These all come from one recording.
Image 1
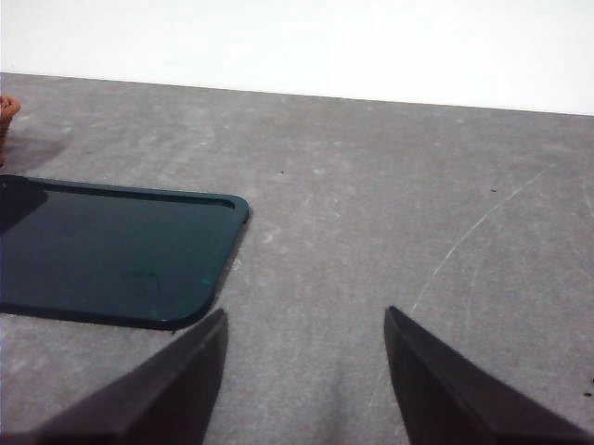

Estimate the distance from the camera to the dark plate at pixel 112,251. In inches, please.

12.9

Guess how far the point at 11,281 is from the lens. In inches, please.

11.6

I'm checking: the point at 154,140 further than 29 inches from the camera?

No

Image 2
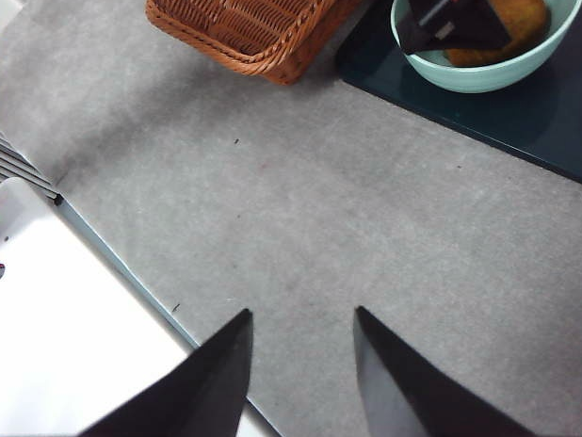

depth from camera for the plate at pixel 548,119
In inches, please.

11.6

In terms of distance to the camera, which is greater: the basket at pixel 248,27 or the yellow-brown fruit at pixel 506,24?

basket

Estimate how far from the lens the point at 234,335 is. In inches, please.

4.0

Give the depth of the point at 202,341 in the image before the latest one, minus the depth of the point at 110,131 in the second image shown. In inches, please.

-14.5

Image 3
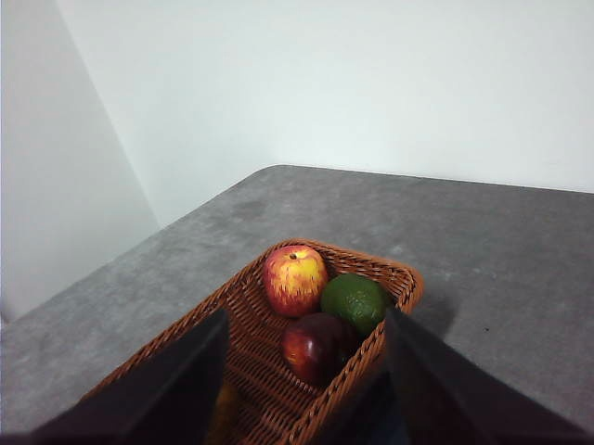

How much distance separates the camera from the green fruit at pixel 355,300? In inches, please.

15.0

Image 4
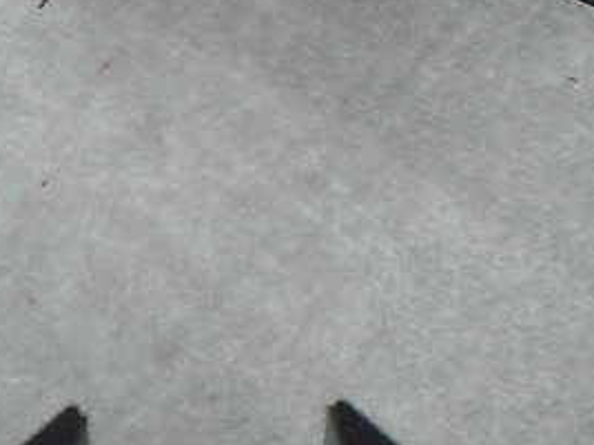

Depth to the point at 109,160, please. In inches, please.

13.7

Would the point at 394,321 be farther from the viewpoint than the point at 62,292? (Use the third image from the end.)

No

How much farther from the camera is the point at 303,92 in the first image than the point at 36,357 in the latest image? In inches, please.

14.7

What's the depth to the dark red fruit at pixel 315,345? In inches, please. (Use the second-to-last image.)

13.4

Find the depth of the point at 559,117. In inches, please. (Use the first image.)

25.8

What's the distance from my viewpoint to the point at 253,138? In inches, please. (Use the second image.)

15.4

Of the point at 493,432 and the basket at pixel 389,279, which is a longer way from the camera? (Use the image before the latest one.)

basket at pixel 389,279

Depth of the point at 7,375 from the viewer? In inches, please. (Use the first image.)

9.3

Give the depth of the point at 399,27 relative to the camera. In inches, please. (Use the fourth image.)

13.3

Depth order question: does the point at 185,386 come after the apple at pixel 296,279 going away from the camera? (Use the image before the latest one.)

No

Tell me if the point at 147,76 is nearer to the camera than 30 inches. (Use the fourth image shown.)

Yes

